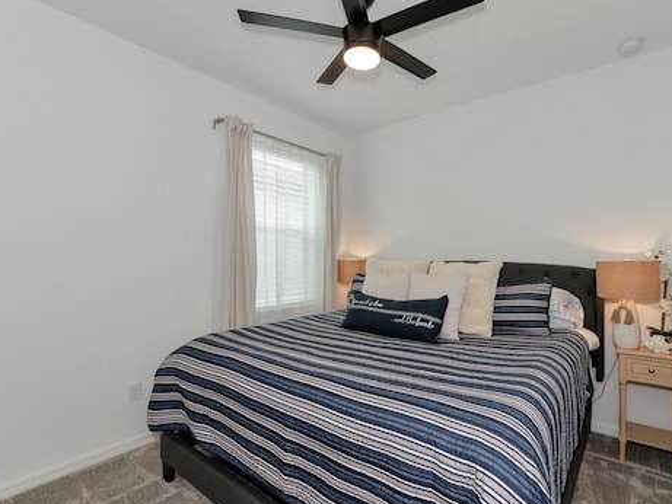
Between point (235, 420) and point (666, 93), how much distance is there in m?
3.21

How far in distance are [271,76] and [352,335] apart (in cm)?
208

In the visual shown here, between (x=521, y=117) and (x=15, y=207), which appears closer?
(x=15, y=207)

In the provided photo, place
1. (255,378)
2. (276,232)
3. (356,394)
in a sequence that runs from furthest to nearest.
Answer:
(276,232) > (255,378) > (356,394)

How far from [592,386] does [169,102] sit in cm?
353

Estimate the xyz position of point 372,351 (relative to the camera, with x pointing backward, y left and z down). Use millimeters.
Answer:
(-1829, -193, 501)

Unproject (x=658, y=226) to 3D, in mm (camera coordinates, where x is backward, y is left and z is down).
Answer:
(-2240, -2160, -171)

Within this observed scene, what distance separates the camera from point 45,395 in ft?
7.45

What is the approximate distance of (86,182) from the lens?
8.00ft

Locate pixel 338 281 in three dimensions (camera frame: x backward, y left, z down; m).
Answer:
(-3.90, -0.06, 0.32)

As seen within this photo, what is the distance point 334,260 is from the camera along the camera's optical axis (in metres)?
3.84

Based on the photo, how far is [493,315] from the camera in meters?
2.30

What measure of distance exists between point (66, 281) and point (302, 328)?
1.38m

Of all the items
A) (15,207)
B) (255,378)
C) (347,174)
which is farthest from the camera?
(347,174)

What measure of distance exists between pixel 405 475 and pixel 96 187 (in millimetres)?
2427

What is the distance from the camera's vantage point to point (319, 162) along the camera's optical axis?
3.80m

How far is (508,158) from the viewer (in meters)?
2.97

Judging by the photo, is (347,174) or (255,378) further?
(347,174)

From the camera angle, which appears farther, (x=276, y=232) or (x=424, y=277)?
(x=276, y=232)

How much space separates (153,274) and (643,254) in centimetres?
336

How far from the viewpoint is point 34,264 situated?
2.25 m

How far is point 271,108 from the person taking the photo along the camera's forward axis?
344 centimetres

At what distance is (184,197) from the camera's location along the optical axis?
113 inches
